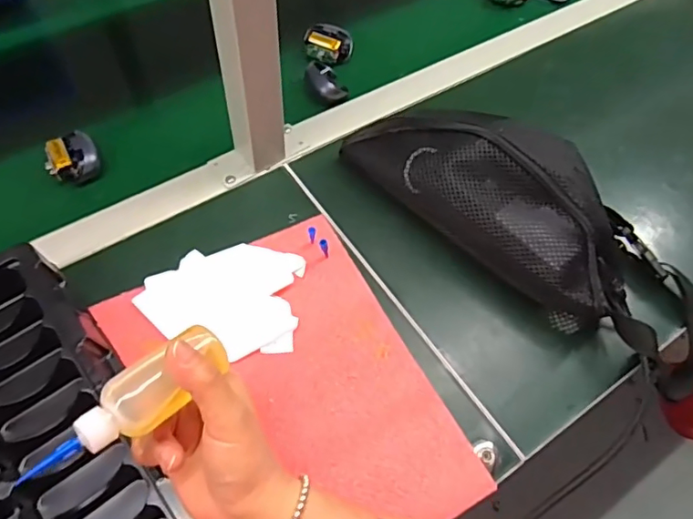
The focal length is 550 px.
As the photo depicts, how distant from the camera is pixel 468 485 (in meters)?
0.390

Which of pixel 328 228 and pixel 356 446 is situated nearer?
pixel 356 446

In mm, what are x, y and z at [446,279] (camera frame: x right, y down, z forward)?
(90, 18, 493)

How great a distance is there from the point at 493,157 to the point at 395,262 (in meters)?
0.125

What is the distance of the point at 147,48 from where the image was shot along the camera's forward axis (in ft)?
2.647

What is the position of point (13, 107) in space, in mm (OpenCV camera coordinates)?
(-454, -207, 747)

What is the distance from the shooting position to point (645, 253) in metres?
0.488

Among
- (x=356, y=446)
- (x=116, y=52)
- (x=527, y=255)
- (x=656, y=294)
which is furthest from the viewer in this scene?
(x=116, y=52)

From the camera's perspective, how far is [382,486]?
38.9 centimetres

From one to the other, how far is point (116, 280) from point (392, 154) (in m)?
0.271

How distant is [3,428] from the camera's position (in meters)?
0.392

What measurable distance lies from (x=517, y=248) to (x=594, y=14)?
40.1 centimetres

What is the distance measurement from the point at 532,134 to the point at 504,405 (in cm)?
23.7

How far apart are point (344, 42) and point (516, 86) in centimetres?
20.3

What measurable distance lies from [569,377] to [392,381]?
0.150 m

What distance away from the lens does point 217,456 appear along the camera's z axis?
30.4 cm

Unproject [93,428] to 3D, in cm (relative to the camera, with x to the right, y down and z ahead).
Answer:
(-13.2, 8.8, 28.5)

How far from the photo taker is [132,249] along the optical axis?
48.3 cm

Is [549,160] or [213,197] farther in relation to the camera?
[213,197]

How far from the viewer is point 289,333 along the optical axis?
444 millimetres

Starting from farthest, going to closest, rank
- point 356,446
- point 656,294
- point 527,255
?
point 656,294, point 527,255, point 356,446

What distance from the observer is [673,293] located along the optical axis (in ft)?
1.581

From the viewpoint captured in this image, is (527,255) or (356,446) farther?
(527,255)
